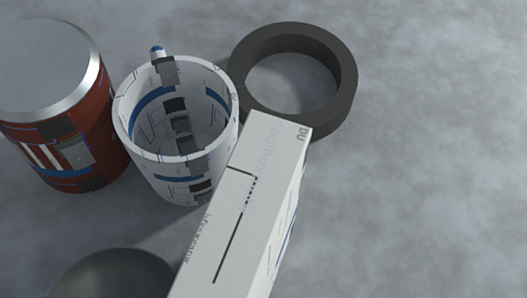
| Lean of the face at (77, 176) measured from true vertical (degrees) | 0 |
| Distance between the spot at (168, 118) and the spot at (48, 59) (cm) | 10.2 |
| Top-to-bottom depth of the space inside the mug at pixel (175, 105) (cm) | 8.2 |
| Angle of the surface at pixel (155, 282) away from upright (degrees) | 50 |
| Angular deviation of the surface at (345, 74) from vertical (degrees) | 90 |
